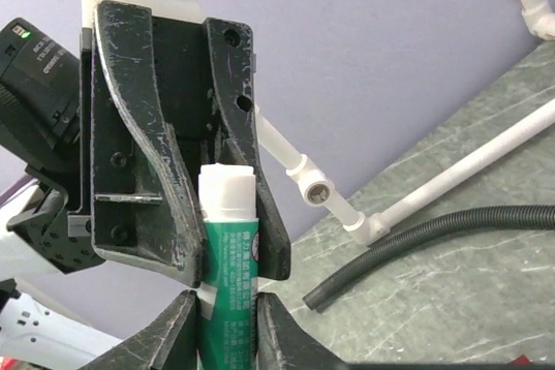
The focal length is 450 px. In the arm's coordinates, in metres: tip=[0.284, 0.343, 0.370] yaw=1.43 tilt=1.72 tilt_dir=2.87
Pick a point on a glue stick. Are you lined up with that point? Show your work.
Glue stick: pixel (225, 180)
Where the gripper would land, going straight down: (230, 301)
Gap right in the image ≈ 0.026 m
Gap up in the image ≈ 0.011 m
Image right, in the arm's axes = (cos(yaw), sin(yaw)) = (cos(1.43), sin(1.43)) = (0.140, 0.990)
Image up, in the arm's axes = (-sin(yaw), cos(yaw)) = (-0.990, 0.140)
Move = gap right × image right + gap up × image up = 0.026 × (0.140, 0.990) + 0.011 × (-0.990, 0.140) = (-0.007, 0.027) m
Target = tip + move = (0.284, 0.343) + (-0.007, 0.027) = (0.277, 0.370) m
Distance to move = √((-0.007)² + 0.027²) = 0.028 m
Lined up (within 0.02 m)? 0.028 ≥ 0.02, so no
